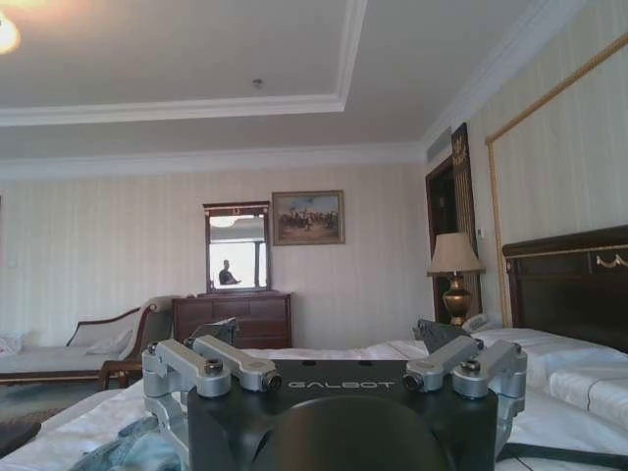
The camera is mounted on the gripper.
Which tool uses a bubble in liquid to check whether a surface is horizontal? A spirit level
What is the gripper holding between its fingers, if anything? Nothing visible
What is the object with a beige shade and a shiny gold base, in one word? Lamp
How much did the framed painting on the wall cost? Can't tell from the photo
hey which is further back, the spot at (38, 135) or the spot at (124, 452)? the spot at (38, 135)
